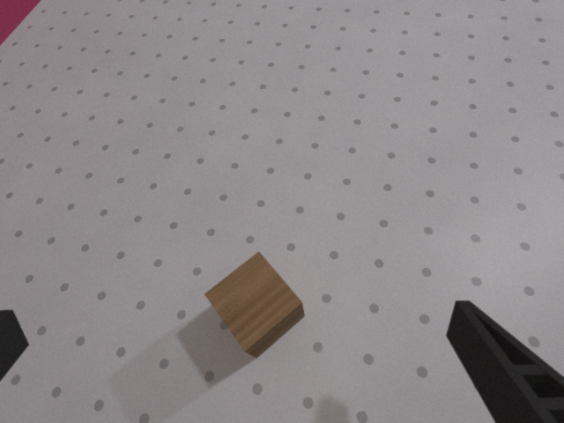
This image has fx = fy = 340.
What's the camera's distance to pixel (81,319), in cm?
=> Around 13.7cm.
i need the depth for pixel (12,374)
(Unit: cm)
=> 12.9cm or so.
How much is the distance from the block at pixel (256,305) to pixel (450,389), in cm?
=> About 7.1cm.
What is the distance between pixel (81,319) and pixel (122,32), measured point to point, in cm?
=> Roughly 18.7cm in a straight line.
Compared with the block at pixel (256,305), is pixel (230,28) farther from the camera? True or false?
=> True
